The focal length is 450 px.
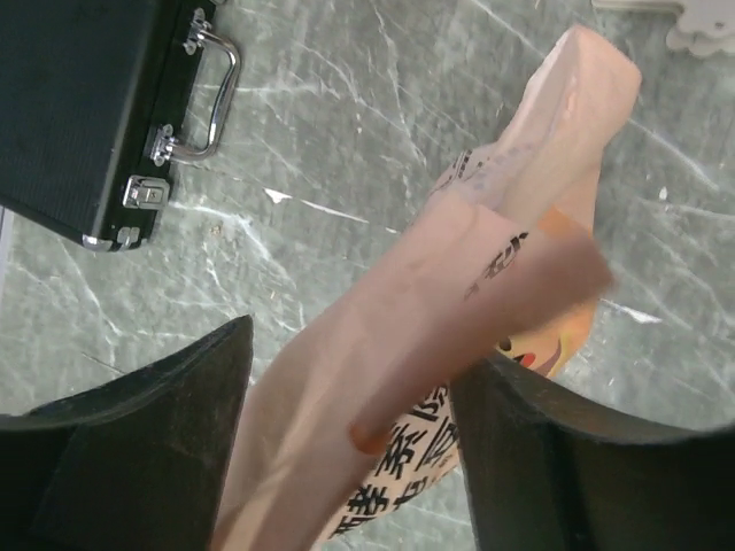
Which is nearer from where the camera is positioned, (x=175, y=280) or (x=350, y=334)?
(x=350, y=334)

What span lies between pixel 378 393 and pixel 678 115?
30.6 centimetres

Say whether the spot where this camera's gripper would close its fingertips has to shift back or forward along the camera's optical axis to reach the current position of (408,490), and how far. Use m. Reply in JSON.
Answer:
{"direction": "forward", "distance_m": 0.029}

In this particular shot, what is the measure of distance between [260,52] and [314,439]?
35.0cm

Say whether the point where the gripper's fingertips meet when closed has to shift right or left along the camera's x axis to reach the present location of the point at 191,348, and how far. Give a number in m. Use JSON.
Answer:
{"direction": "left", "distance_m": 0.040}

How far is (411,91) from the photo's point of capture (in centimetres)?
35.0

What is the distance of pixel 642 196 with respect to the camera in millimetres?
316

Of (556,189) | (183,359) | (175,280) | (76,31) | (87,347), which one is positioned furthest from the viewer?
(87,347)

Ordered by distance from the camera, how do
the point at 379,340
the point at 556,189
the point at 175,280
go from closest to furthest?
the point at 379,340 < the point at 556,189 < the point at 175,280

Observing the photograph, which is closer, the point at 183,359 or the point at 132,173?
the point at 183,359

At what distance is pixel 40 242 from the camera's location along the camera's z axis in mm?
467

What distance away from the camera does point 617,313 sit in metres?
0.329

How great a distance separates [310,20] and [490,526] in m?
0.384

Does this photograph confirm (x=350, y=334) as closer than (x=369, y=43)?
Yes

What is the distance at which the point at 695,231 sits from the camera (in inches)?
12.17

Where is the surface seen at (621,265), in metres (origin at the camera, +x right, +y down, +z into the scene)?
(0.186, -0.009, 0.324)

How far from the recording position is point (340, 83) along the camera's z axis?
1.195 feet

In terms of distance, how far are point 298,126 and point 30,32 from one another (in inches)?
9.00

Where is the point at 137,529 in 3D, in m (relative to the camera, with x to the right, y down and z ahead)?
(-0.040, 0.044, 0.078)

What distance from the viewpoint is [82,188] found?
36.8 centimetres

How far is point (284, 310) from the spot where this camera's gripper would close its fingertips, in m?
0.260

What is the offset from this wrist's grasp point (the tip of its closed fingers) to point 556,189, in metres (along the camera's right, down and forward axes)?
(0.086, -0.055, 0.038)

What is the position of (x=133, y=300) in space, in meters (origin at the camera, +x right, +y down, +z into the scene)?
(-0.230, 0.022, 0.443)

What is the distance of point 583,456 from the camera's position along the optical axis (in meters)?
0.056

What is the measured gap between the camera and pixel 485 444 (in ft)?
0.331

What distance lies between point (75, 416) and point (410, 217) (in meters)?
0.309

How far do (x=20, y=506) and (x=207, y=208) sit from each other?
1.247 ft
